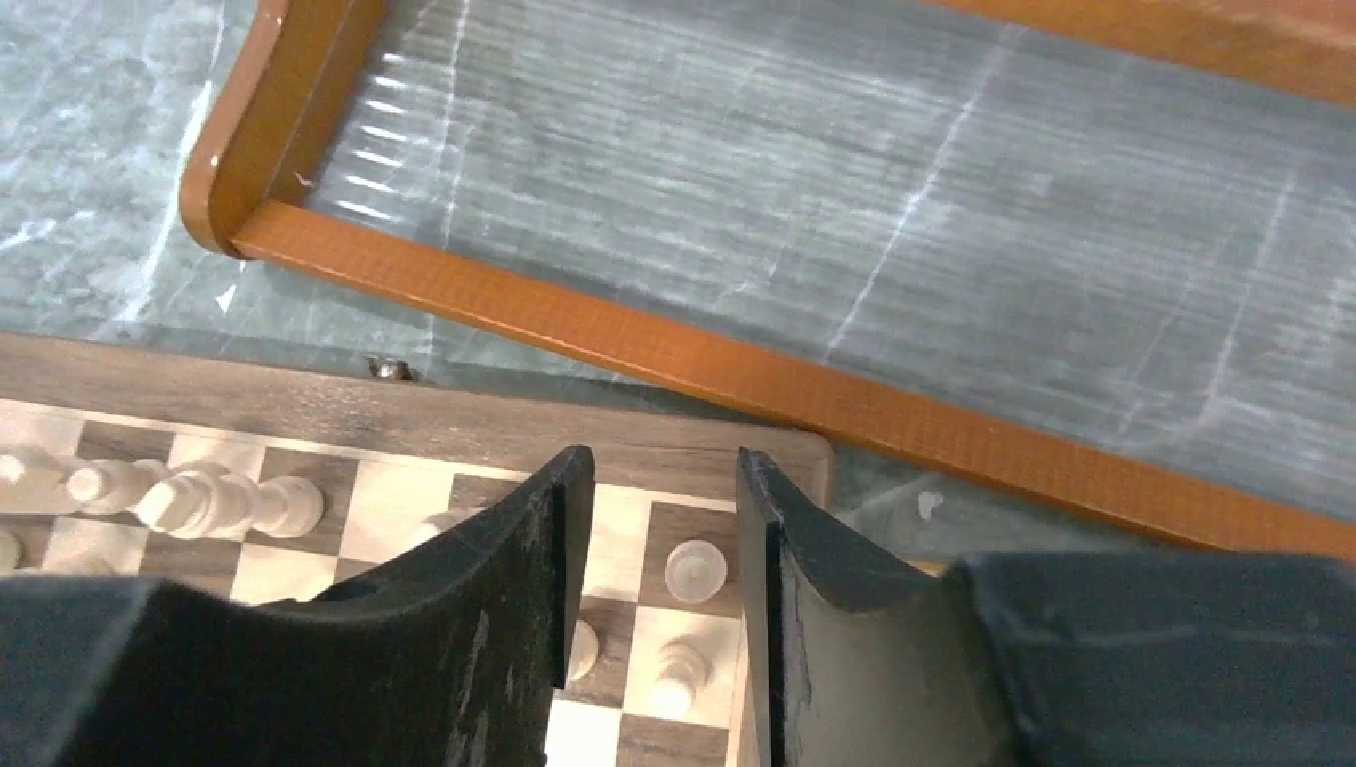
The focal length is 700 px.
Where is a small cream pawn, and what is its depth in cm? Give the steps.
Position in the image: (680, 679)
Edges: (671, 717), (687, 644)
Size in pixels = sqrt((687 - 671)^2 + (717 - 644)^2) = 75 px
Real size ≈ 2.0 cm
Distance from the camera = focal length * real size / size in pixels = 700 * 2.0 / 75 = 18.7 cm
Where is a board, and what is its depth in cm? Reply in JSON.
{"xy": [426, 451], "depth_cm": 21.4}
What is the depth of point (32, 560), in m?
0.21
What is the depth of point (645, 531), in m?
0.21
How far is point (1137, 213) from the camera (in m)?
0.24
